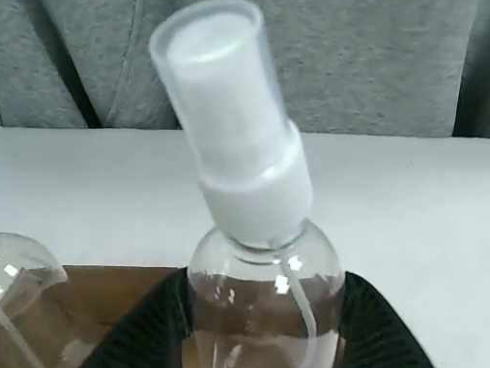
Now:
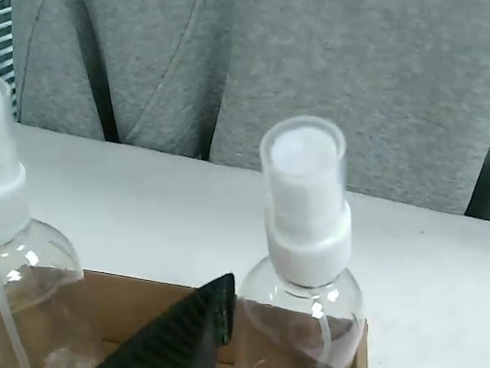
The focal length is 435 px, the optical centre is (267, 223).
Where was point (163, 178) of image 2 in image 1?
[147, 156]
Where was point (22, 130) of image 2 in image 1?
[4, 133]
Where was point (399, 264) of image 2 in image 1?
[386, 200]
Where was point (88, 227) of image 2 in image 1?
[83, 217]
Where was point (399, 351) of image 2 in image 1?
[391, 283]
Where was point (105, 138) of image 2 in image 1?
[88, 126]
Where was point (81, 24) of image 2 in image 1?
[36, 17]
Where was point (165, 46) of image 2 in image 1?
[120, 22]
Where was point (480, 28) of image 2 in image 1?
out of view
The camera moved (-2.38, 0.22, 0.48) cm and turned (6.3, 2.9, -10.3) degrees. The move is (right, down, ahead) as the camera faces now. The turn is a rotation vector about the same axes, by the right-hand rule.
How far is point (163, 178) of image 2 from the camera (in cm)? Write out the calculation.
Match in image 1: (147, 156)
Lens distortion: small
With the camera's turn undone = (147, 156) rotated by (-6.3, -2.9, 10.3) degrees = (135, 181)
Disparity in x = 135 − 163 = -28 px
Pixels from centre = 135 − 267 = -132 px
Depth = (focal length × move right − pixels from centre × move ahead) / disparity = (435 × (-2.38) − (-132) × 0.48) / (-28) = (-1035.3 − (-63.36)) / (-28) = -971.94 / (-28) = 34.7 cm
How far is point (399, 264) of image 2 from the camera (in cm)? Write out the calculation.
Match in image 1: (386, 200)
Lens distortion: small
With the camera's turn undone = (386, 200) rotated by (-6.3, -2.9, 10.3) degrees = (361, 267)
Disparity in x = 361 − 399 = -38 px
Pixels from centre = 361 − 267 = 94 px
Depth = (focal length × move right − pixels from centre × move ahead) / disparity = (435 × (-2.38) − 94 × 0.48) / (-38) = (-1035.3 − 45.12) / (-38) = -1080.42 / (-38) = 28.4 cm
